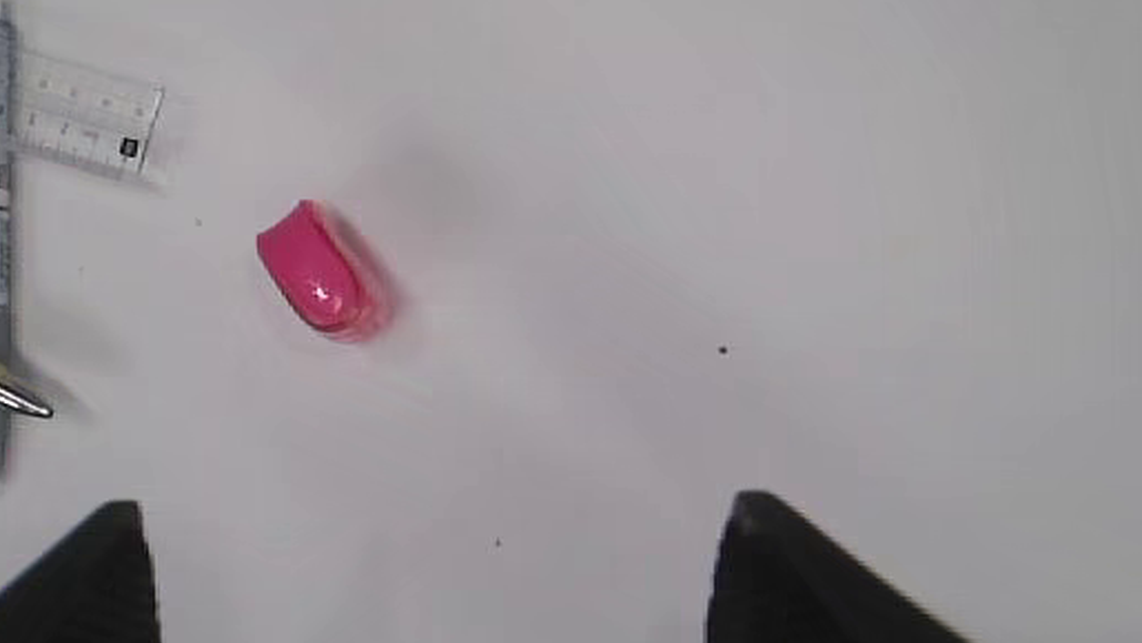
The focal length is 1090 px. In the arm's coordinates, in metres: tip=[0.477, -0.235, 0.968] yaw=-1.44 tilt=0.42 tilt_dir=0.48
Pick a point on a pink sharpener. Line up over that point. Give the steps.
Pink sharpener: pixel (315, 258)
Spot straight below the gripper: (512, 371)
Error right in the image ≈ -0.048 m
Error up in the image ≈ 0.032 m
Image right, in the arm's axes = (cos(yaw), sin(yaw)) = (cos(-1.44), sin(-1.44)) = (0.130, -0.991)
Image up, in the arm's axes = (-sin(yaw), cos(yaw)) = (0.991, 0.130)
Move = error right * image right + error up * image up = -0.048 * (0.130, -0.991) + 0.032 * (0.991, 0.130) = (0.025, 0.052) m
New position = tip + move = (0.477, -0.235) + (0.025, 0.052) = (0.502, -0.183) m
Length of the move = sqrt(0.025^2 + 0.052^2) = 0.058 m
Already lined up (within 0.02 m)? 0.058 >= 0.02, so no
